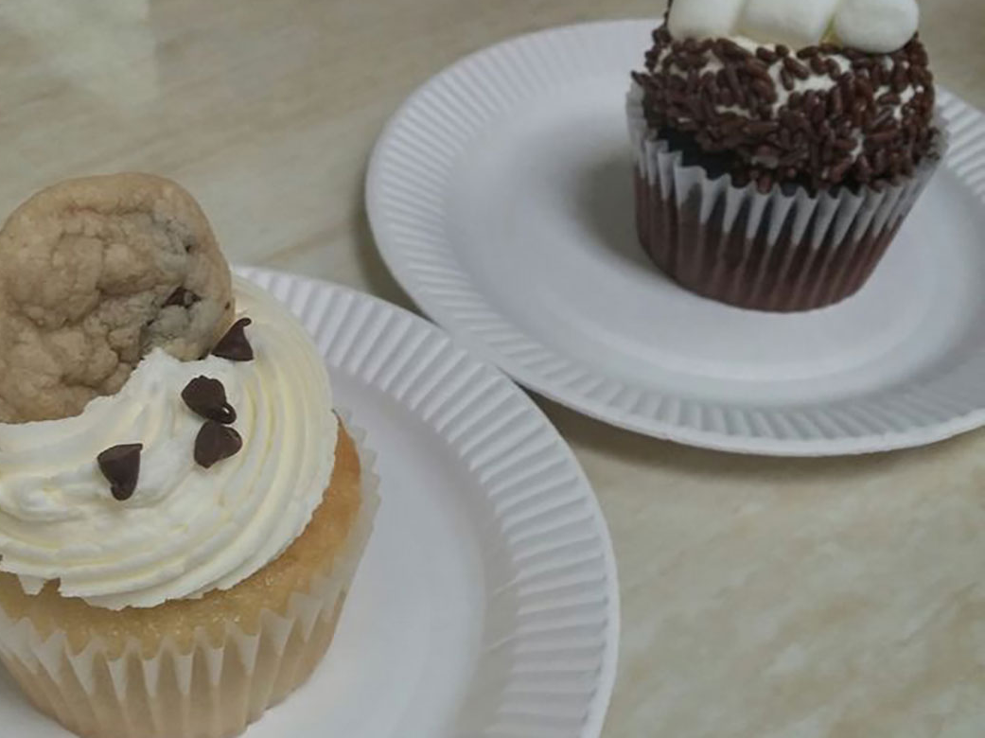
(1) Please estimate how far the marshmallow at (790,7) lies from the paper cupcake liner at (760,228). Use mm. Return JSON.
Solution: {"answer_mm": 50}
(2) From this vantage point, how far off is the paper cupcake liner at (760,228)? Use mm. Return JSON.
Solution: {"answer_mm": 424}
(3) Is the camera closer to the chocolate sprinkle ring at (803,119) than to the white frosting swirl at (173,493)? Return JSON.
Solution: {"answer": false}
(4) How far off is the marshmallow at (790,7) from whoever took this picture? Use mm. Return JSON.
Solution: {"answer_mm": 402}
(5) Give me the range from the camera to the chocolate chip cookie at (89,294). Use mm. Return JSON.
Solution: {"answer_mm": 312}
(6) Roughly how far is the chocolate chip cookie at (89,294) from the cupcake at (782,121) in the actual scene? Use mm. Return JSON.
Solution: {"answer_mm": 162}
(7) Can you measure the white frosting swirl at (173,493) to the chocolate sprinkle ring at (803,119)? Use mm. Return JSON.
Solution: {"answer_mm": 164}
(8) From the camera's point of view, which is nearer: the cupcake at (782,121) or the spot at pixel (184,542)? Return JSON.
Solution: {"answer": "spot at pixel (184,542)"}
